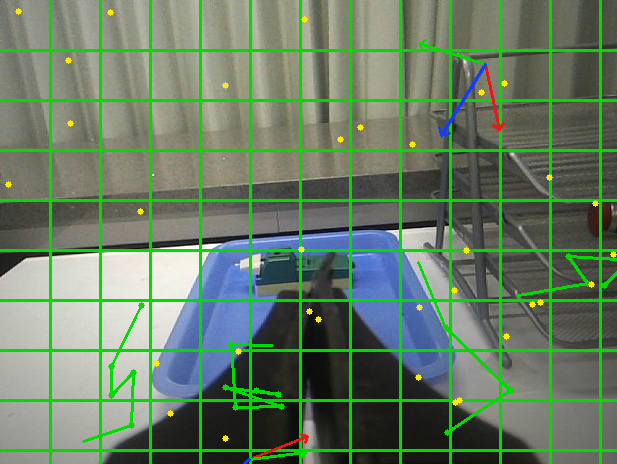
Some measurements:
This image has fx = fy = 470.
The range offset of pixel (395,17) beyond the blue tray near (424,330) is 76.4 cm.
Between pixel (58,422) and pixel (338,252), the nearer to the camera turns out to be pixel (58,422).
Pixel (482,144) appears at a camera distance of 45.1 cm.
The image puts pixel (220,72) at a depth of 127.0 cm.
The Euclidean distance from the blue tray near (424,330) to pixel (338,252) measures 24.4 cm.
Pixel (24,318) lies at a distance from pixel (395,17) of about 105.1 cm.
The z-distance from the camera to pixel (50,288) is 65.2 cm.
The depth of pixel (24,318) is 58.1 cm.
